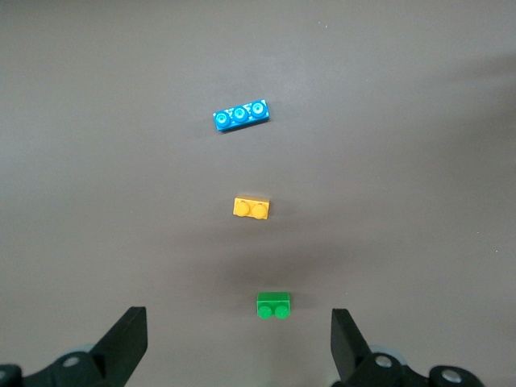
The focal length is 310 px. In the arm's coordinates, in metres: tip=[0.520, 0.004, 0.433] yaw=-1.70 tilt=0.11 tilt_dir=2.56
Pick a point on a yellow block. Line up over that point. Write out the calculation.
Yellow block: at (253, 207)
Spot straight below the gripper: (266, 186)
Gap right in the picture ~ -0.021 m
Gap up in the picture ~ -0.031 m
Picture right, in the arm's axes = (cos(yaw), sin(yaw)) = (cos(-1.70), sin(-1.70)) = (-0.129, -0.992)
Picture up, in the arm's axes = (-sin(yaw), cos(yaw)) = (0.992, -0.129)
Move = gap right * picture right + gap up * picture up = -0.021 * (-0.129, -0.992) + (-0.031) * (0.992, -0.129) = (-0.028, 0.025) m
New position = tip + move = (0.520, 0.004) + (-0.028, 0.025) = (0.492, 0.029) m
Distance to move = sqrt((-0.028)**2 + 0.025**2) = 0.038 m
Lined up before moving (within 0.02 m)? 0.038 >= 0.02, so no
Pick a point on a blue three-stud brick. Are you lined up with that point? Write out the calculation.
Blue three-stud brick: at (231, 118)
Spot straight below the gripper: (266, 186)
Gap right in the picture ~ -0.056 m
Gap up in the picture ~ 0.125 m
Picture right, in the arm's axes = (cos(yaw), sin(yaw)) = (cos(-1.70), sin(-1.70)) = (-0.129, -0.992)
Picture up, in the arm's axes = (-sin(yaw), cos(yaw)) = (0.992, -0.129)
Move = gap right * picture right + gap up * picture up = -0.056 * (-0.129, -0.992) + 0.125 * (0.992, -0.129) = (0.131, 0.039) m
New position = tip + move = (0.520, 0.004) + (0.131, 0.039) = (0.651, 0.043) m
Distance to move = sqrt(0.131**2 + 0.039**2) = 0.137 m
Lined up (within 0.02 m)? 0.137 >= 0.02, so no
